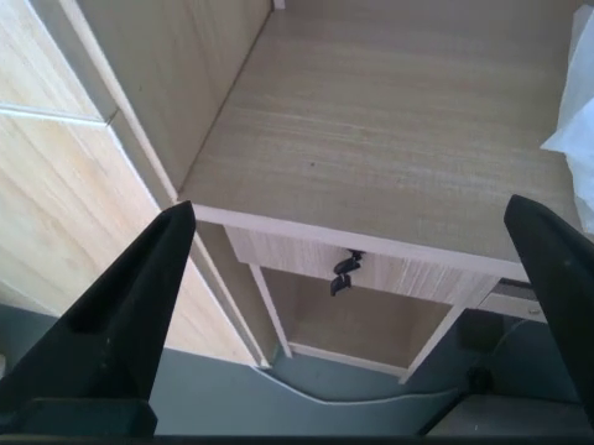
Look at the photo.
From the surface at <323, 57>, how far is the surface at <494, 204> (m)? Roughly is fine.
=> They're about 0.28 m apart.
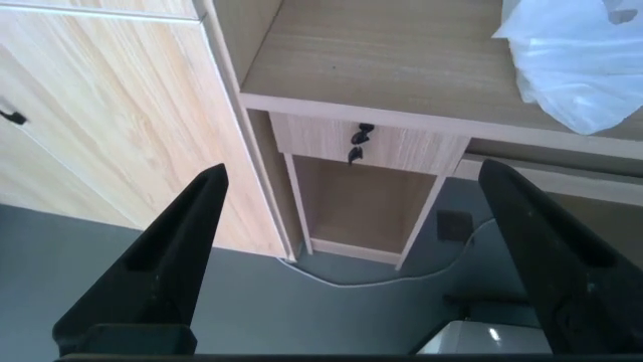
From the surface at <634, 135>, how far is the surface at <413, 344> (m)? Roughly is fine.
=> They're about 0.77 m apart.
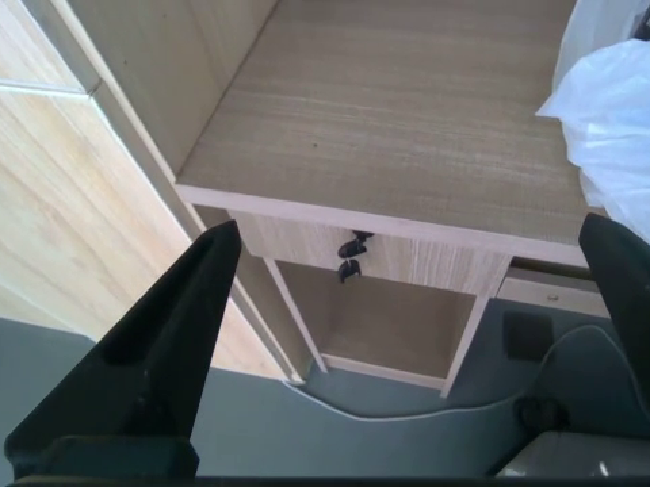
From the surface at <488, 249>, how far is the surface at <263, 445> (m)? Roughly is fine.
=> They're about 0.81 m apart.
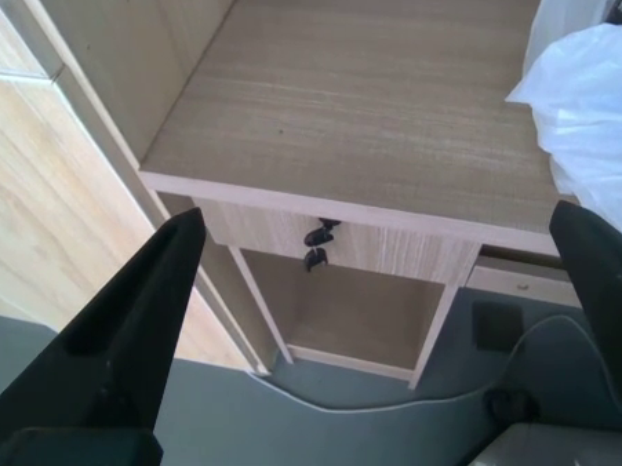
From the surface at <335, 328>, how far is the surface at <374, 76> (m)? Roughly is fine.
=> They're about 0.62 m apart.
